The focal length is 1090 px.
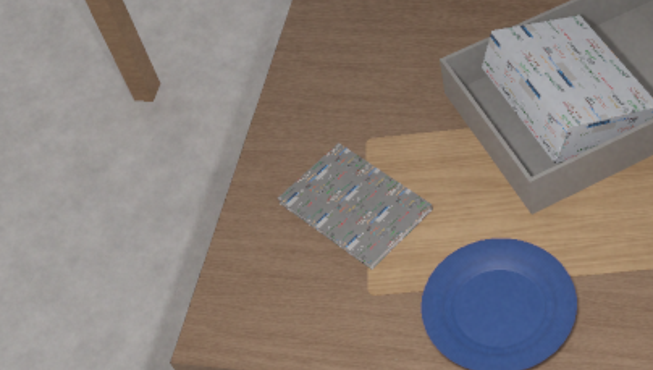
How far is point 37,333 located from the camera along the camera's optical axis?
2.411m

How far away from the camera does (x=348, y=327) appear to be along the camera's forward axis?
56.15 inches

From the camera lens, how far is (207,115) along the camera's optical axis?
2703 millimetres

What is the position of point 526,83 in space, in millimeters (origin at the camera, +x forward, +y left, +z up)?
(1480, -273, 140)

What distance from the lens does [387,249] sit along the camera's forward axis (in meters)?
1.472

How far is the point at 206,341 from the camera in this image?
1.454m

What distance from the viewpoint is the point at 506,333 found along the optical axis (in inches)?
53.98

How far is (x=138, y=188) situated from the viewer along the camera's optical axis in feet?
8.542

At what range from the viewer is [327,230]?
1508 millimetres

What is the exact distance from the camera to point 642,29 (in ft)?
5.366

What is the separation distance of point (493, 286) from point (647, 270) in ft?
0.661

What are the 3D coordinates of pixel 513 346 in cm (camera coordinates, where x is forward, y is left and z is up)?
(135.7, -23.4, -20.3)

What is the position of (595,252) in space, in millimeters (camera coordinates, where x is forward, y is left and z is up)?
(1421, -355, -90)
